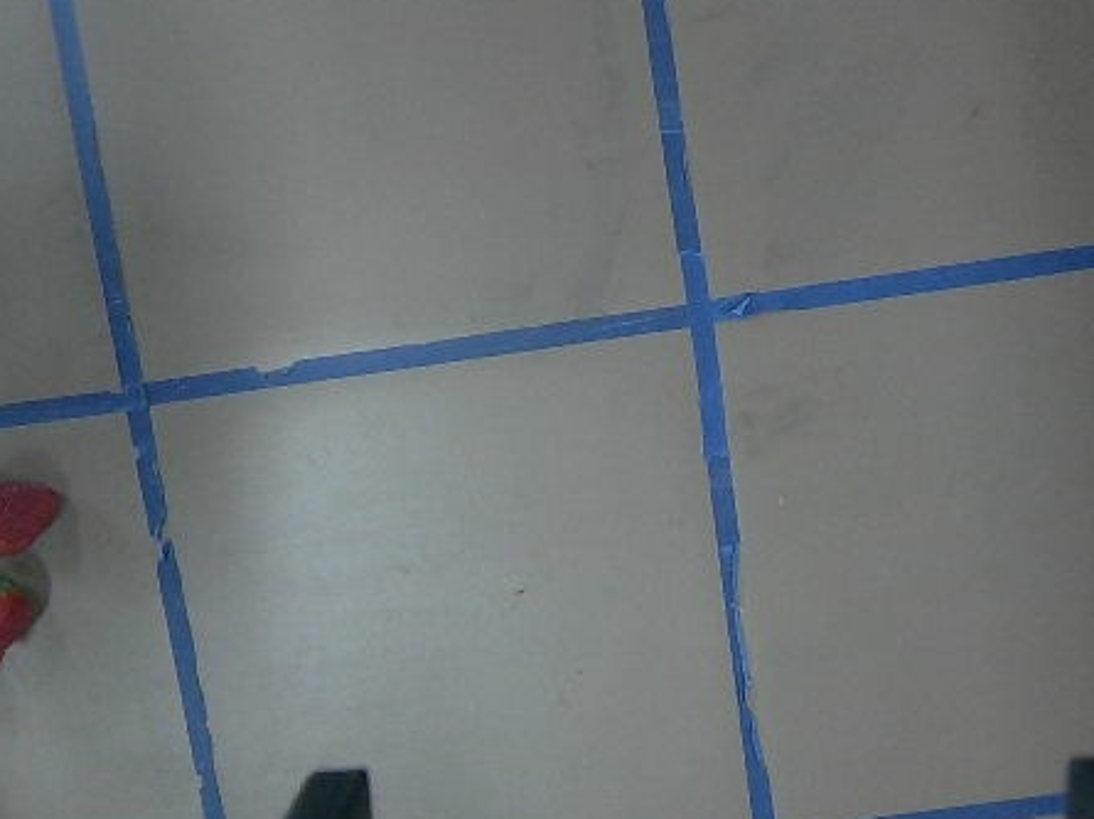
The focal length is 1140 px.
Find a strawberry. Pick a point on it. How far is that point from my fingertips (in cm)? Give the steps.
Where the fingertips would meet: pixel (712, 791), depth ≈ 16.0 cm
Strawberry: pixel (1, 522), depth ≈ 46.6 cm
Forward = object depth - fingertip depth = 46.6 - 16.0 = 30.6 cm
Right of the fingertips ≈ -26.8 cm
Down from the fingertips ≈ 0.0 cm
Distance = sqrt(forward^2 + right^2 + down^2) = sqrt(30.6^2 + (-26.8)^2 + 0.0^2) = 40.7 cm
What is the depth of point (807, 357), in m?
0.483
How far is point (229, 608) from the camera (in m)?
0.498
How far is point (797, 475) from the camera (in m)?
0.489
